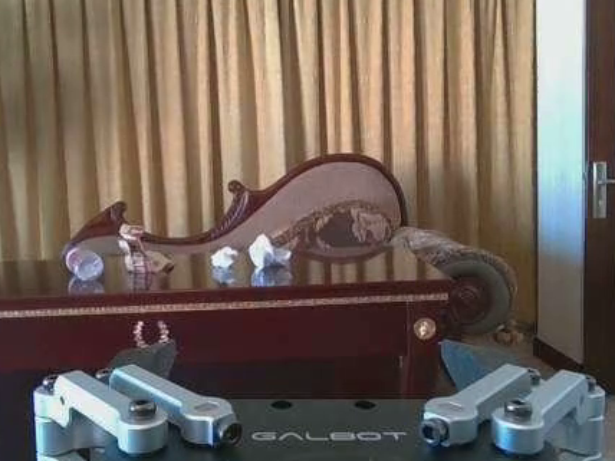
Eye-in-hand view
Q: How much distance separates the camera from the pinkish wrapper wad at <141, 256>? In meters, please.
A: approximately 1.26 m
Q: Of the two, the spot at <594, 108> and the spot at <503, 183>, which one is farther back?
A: the spot at <503, 183>
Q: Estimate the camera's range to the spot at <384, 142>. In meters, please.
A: approximately 3.27 m
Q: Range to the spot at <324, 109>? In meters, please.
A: approximately 3.23 m
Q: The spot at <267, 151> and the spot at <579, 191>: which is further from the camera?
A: the spot at <267, 151>
